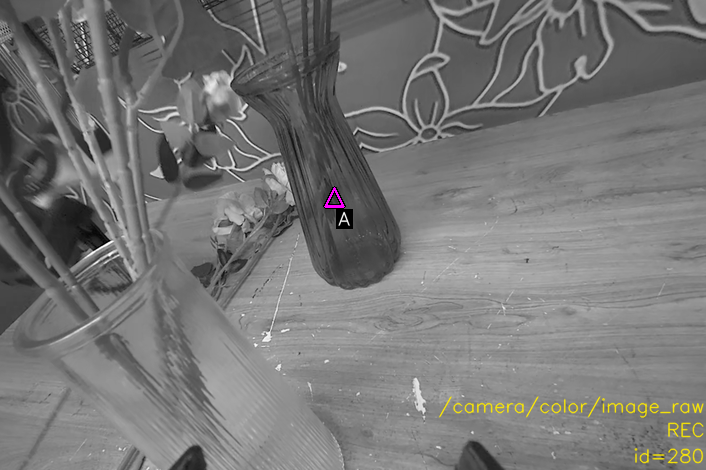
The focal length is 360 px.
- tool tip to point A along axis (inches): 10.5
